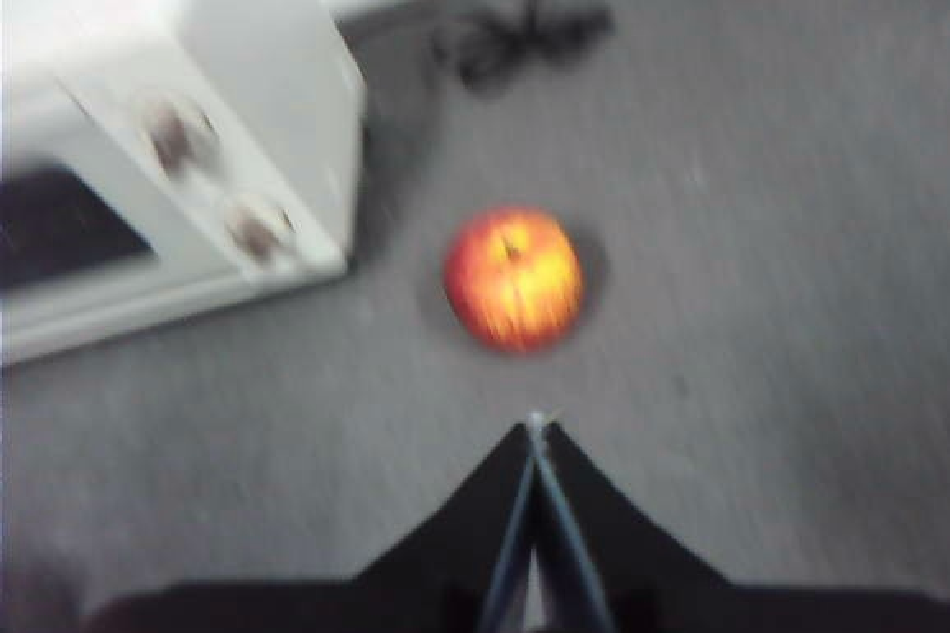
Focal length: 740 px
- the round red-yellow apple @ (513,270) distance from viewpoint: 0.371 metres
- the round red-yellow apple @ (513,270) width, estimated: 0.068 metres
